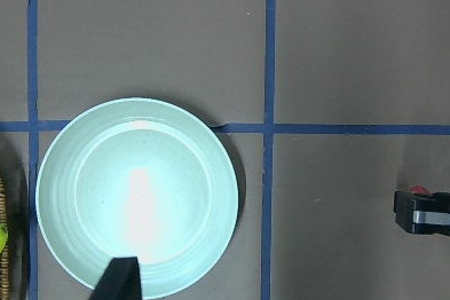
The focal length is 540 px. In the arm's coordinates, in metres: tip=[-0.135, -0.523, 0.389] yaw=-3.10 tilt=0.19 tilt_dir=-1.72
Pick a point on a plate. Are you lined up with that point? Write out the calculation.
Plate: at (136, 182)
Where the gripper would land: (269, 169)
Error right in the picture ≈ -0.133 m
Error up in the picture ≈ -0.010 m
Picture right, in the arm's axes = (cos(yaw), sin(yaw)) = (cos(-3.10), sin(-3.10)) = (-0.999, -0.042)
Picture up, in the arm's axes = (-sin(yaw), cos(yaw)) = (0.042, -0.999)
Move = error right × picture right + error up × picture up = -0.133 × (-0.999, -0.042) + (-0.010) × (0.042, -0.999) = (0.132, 0.016) m
Goal = tip + move = (-0.135, -0.523) + (0.132, 0.016) = (-0.003, -0.507) m
Length of the move = √(0.132² + 0.016²) = 0.133 m
Lined up (within 0.02 m)? 0.133 ≥ 0.02, so no
